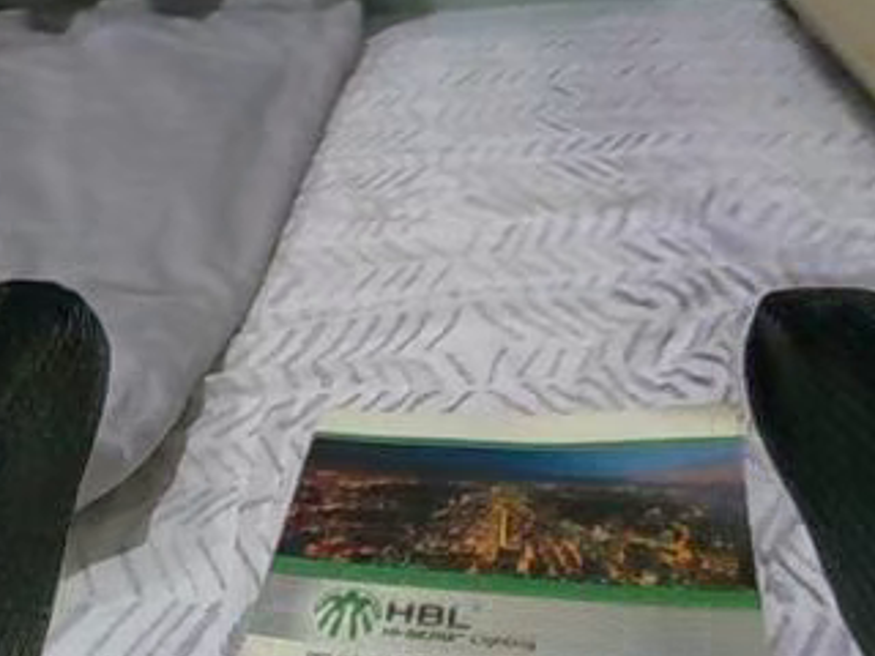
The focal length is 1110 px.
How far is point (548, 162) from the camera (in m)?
0.792
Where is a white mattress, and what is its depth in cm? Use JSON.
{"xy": [553, 206], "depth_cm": 73.4}
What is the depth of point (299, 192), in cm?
79.9
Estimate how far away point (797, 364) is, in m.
0.094
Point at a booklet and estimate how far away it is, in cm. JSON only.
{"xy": [509, 610], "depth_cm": 44.8}
